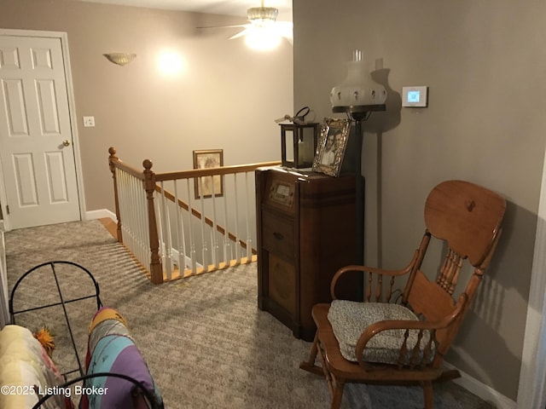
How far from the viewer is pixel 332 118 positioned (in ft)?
8.75

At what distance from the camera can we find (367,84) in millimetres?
2197

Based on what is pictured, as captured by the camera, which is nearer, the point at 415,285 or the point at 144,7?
the point at 415,285

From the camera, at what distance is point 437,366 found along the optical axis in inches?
68.5

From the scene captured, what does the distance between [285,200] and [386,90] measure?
80cm

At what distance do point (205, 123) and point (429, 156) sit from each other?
3.92 metres

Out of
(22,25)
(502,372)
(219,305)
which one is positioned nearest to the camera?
(502,372)

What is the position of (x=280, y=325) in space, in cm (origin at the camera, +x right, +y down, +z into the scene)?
(4, 74, 272)

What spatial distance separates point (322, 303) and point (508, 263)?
0.88m

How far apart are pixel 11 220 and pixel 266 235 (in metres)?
3.42

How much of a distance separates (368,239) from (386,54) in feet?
3.33

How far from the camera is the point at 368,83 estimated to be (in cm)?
220

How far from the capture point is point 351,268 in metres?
2.10

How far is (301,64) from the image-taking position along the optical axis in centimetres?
291

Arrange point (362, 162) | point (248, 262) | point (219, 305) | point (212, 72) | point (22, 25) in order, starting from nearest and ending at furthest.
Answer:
point (362, 162) < point (219, 305) < point (248, 262) < point (22, 25) < point (212, 72)

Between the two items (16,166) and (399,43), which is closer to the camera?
(399,43)

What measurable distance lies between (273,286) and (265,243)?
28 cm

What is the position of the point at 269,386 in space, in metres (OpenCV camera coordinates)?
(-0.02, 0.87, 2.15)

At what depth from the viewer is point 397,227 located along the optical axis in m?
2.38

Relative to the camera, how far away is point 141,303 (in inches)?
120

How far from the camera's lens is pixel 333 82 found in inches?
105

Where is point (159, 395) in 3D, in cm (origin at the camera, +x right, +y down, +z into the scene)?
(-29, 48, 113)
